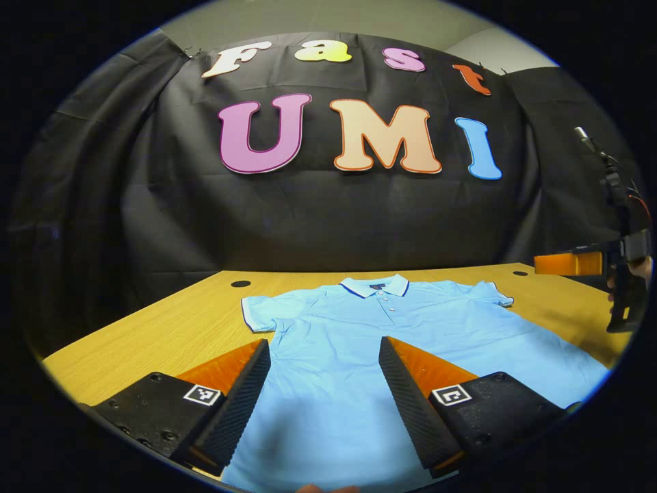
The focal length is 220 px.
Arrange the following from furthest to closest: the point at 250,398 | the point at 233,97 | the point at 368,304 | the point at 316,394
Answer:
1. the point at 233,97
2. the point at 368,304
3. the point at 316,394
4. the point at 250,398

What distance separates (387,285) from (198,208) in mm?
623

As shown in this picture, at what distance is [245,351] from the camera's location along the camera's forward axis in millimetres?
112

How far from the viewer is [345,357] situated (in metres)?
0.224

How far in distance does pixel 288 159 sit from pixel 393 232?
0.394 m

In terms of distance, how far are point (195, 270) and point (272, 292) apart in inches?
14.43

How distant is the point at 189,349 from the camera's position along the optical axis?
0.718 ft

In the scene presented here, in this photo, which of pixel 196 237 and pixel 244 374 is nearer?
pixel 244 374

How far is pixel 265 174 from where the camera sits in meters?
0.601

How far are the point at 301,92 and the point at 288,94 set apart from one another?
4.3 centimetres

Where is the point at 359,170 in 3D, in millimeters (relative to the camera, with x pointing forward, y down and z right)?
(595, -251, 90)

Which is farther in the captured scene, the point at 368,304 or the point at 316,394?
the point at 368,304

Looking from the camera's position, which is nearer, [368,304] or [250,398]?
[250,398]

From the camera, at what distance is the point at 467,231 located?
61.4cm

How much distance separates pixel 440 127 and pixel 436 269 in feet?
1.760

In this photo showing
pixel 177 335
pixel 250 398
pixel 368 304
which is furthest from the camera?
pixel 368 304

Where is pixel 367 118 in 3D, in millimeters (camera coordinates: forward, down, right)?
(567, -452, 121)

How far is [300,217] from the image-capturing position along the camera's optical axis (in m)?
0.624

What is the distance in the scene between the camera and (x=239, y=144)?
0.577m

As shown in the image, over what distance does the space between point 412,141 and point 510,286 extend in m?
0.547

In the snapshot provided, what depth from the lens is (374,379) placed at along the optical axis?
7.14 inches

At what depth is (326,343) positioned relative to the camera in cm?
26.1

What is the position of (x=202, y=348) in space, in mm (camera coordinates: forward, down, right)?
(226, 154, -167)
